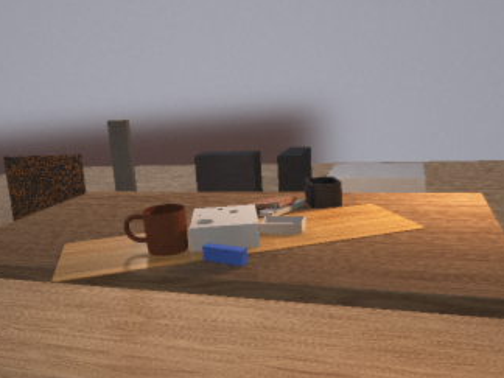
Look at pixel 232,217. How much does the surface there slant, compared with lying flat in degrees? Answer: 0
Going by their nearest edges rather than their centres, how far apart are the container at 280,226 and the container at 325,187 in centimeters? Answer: 14
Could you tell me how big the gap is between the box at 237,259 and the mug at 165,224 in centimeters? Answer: 6
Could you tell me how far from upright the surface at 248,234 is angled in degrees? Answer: 0
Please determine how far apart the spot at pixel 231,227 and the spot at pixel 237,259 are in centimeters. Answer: 9
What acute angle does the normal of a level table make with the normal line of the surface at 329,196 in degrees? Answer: 90
